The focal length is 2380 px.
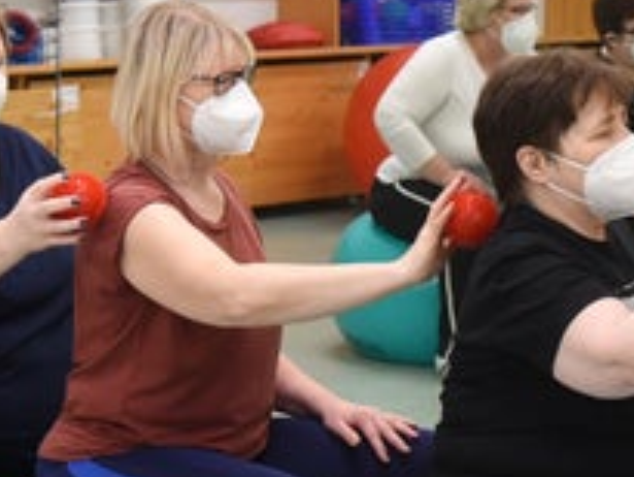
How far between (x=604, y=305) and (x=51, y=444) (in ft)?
3.05

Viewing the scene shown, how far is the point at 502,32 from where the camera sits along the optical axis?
503cm

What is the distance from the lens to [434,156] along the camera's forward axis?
5378 mm

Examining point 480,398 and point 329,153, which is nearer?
point 480,398

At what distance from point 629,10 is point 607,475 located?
2265mm

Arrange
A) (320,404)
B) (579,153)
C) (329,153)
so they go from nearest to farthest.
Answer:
(579,153)
(320,404)
(329,153)

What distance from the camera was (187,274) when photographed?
10.3 ft

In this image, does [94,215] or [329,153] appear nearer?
[94,215]

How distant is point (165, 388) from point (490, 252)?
0.59 meters

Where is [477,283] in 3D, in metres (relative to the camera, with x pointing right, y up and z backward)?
(0.20, -0.05, -2.94)

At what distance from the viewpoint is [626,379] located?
108 inches

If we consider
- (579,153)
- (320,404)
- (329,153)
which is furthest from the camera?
(329,153)

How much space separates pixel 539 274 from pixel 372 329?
3282mm

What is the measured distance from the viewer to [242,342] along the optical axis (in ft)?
11.0

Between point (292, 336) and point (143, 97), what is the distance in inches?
132

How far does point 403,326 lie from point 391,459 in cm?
250

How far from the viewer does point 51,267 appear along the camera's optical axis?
12.4ft

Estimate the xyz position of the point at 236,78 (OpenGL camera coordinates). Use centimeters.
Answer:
(-11, 22, -335)

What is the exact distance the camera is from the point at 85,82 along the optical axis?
19.0 ft

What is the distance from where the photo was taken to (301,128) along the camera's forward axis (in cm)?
559

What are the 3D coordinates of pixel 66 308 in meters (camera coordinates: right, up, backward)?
(-0.39, -0.11, -3.80)

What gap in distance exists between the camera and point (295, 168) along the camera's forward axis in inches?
225

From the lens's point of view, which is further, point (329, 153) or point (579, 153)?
point (329, 153)
